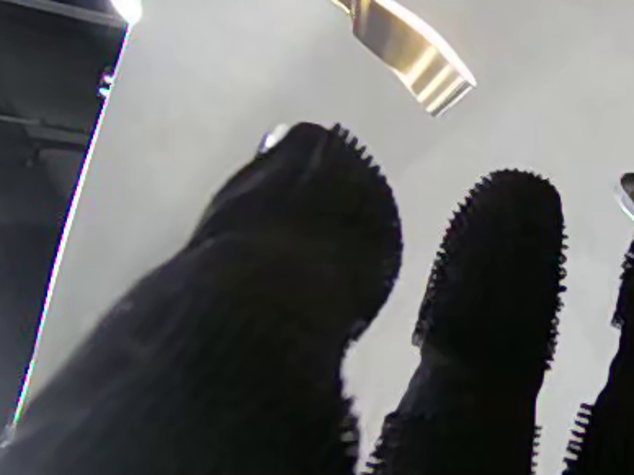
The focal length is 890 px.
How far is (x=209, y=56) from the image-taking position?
108.4cm

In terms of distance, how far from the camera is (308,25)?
0.988 metres

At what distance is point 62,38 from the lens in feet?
18.423

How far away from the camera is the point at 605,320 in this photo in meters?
0.626

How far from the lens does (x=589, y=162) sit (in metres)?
0.681

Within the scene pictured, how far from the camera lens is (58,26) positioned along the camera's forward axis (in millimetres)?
5657

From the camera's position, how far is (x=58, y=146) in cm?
501.5

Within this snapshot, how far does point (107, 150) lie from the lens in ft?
3.984
